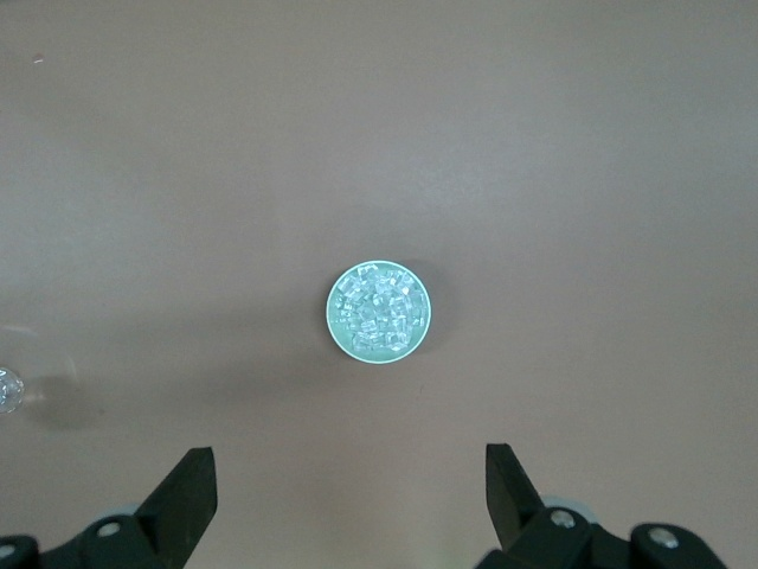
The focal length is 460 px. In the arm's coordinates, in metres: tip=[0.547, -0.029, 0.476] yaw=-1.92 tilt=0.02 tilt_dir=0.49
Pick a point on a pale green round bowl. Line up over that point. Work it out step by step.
Pale green round bowl: pixel (344, 337)
Going straight down, the gripper lands at: (374, 297)
Offset right in the image ≈ -0.042 m
Offset up in the image ≈ -0.051 m
Image right, in the arm's axes = (cos(yaw), sin(yaw)) = (cos(-1.92), sin(-1.92)) = (-0.342, -0.940)
Image up, in the arm's axes = (-sin(yaw), cos(yaw)) = (0.940, -0.342)
Move = offset right · image right + offset up · image up = -0.042 · (-0.342, -0.940) + (-0.051) · (0.940, -0.342) = (-0.034, 0.057) m
Target = tip + move = (0.547, -0.029) + (-0.034, 0.057) = (0.513, 0.028) m
Distance to move = √((-0.034)² + 0.057²) = 0.066 m
Already lined up (within 0.02 m)? 0.066 ≥ 0.02, so no
